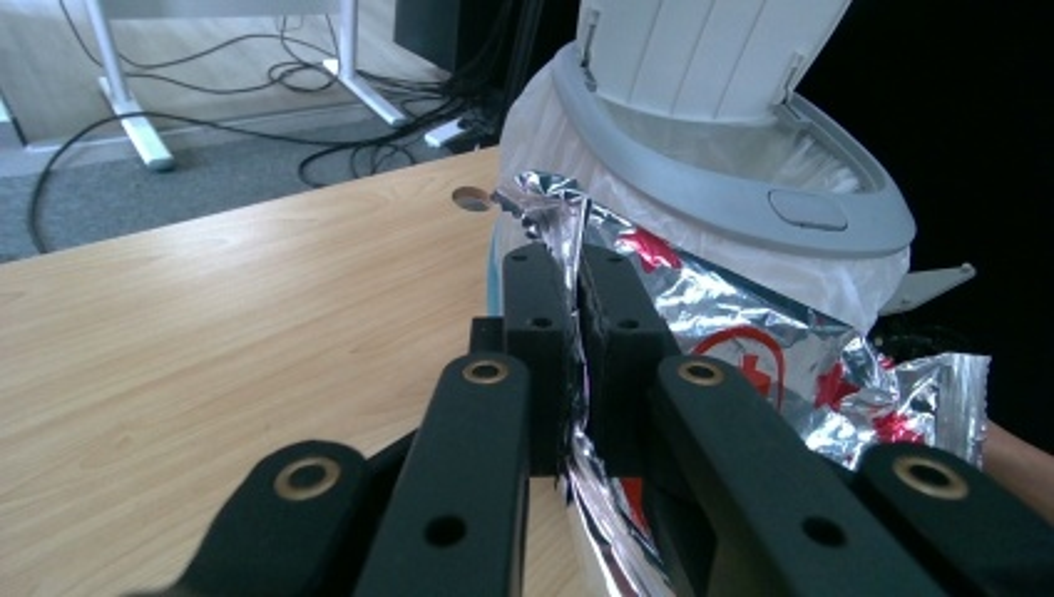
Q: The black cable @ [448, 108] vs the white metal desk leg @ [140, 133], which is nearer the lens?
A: the white metal desk leg
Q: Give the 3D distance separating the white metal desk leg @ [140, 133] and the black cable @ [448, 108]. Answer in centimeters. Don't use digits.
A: ninety-eight centimetres
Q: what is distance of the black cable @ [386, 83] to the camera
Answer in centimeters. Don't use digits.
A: two hundred ten centimetres
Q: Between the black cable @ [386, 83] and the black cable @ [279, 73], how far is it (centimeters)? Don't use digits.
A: thirty-eight centimetres
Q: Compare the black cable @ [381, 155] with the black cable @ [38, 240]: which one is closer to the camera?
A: the black cable @ [38, 240]
